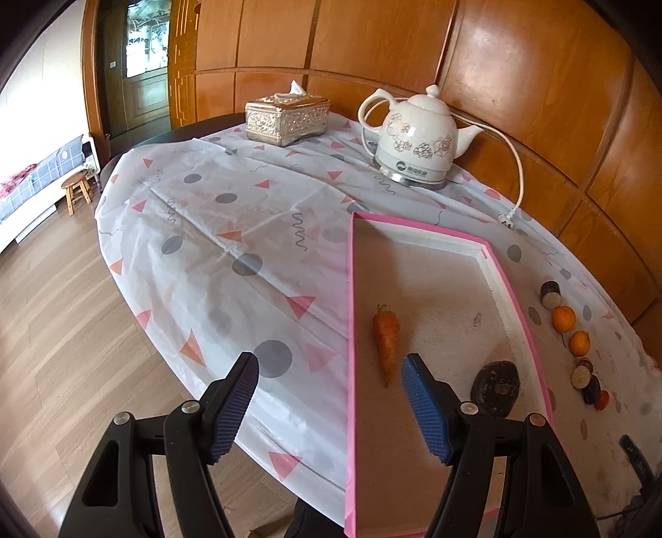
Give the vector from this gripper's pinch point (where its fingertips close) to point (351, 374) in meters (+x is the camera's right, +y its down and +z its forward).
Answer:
(0.015, 0.021, 0.026)

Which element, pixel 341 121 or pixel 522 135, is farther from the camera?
pixel 341 121

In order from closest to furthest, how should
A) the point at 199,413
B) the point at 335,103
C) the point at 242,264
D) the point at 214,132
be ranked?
the point at 199,413 → the point at 242,264 → the point at 214,132 → the point at 335,103

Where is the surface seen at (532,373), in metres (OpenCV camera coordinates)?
(0.198, 0.083, 0.178)

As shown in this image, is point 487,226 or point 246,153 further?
point 246,153

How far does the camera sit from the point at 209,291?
216 millimetres

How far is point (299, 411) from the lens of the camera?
0.167 metres

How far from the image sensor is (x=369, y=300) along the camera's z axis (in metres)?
0.231

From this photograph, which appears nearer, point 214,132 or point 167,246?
point 167,246

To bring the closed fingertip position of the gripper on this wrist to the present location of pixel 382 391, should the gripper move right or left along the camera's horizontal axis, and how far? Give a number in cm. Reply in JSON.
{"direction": "right", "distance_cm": 4.1}

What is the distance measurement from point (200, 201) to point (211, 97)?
966 mm

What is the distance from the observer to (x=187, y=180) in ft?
1.128

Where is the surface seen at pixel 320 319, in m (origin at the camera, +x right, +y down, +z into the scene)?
(-0.008, 0.026, 0.214)

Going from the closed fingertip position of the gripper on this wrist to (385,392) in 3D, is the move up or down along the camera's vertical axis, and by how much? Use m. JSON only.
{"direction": "down", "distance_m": 0.044}

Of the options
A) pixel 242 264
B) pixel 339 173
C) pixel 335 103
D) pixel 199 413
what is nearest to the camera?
pixel 199 413

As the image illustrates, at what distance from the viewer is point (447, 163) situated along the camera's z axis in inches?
15.29

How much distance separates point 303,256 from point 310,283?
1.48 inches

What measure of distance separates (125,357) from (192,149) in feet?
2.508

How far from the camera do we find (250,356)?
0.104 m

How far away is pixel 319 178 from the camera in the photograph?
0.380 metres

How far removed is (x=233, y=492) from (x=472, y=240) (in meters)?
0.814

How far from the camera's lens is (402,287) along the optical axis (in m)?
0.248

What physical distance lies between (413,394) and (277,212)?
27.3 centimetres

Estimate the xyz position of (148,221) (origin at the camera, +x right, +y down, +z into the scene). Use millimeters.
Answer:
(-241, -89, 269)

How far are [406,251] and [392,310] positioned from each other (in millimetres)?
91

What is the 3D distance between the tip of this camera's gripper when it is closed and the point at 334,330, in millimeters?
79

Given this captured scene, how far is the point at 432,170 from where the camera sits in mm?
393
